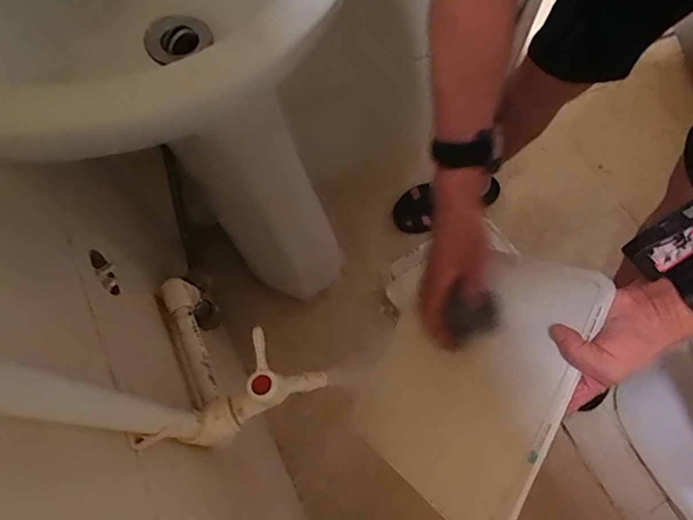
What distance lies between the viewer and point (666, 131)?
3.485ft

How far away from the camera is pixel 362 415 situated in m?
0.564

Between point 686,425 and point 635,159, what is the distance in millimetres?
628

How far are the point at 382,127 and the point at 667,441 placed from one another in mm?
856

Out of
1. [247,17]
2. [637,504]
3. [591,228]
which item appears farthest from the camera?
[591,228]

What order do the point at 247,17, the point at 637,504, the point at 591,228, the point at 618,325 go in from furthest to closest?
the point at 591,228 > the point at 637,504 > the point at 247,17 > the point at 618,325

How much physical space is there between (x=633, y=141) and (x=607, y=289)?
3.001 ft

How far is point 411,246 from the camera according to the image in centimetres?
111.6

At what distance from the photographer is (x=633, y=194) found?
1.046m

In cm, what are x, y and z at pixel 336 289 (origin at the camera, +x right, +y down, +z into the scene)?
(-2.0, 6.8, 104.4)

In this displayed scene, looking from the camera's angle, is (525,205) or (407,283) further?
(525,205)

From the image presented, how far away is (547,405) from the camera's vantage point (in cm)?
39.0

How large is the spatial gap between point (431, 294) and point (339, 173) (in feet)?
1.932

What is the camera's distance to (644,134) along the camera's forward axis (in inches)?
42.70

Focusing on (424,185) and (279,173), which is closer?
(279,173)

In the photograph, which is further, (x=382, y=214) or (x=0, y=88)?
(x=382, y=214)

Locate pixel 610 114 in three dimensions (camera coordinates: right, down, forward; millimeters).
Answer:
(681, -377, 1123)

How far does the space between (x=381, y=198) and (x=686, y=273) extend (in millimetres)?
784

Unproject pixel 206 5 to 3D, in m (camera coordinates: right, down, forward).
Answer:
(-0.172, -0.314, 0.576)

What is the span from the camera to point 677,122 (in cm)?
106.2

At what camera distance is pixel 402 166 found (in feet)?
3.580

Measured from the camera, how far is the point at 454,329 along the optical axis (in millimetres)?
463
